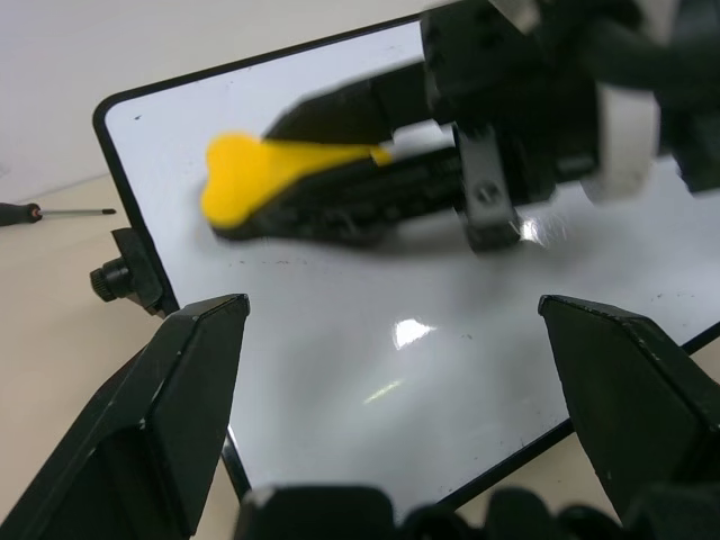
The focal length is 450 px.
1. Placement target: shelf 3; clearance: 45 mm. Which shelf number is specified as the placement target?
The placement target is shelf 3.
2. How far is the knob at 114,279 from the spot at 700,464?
Straight-line distance, the knob at 114,279 to the spot at 700,464: 15.0 centimetres.
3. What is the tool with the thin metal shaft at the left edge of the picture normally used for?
It is a screwdriver, which is normally used for turning screws.
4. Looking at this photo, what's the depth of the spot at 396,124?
The picture puts the spot at 396,124 at a depth of 15.2 centimetres.
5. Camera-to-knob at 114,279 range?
The camera sees the knob at 114,279 at a depth of 14.1 centimetres.
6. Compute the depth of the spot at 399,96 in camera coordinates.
Relative to the camera, the spot at 399,96 sits at a depth of 14.6 centimetres.
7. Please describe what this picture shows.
A black robotic arm with a yellow object at its gripper is positioned over a glossy white board with a black border, while two dark gripper jaws frame the lower part of the view.
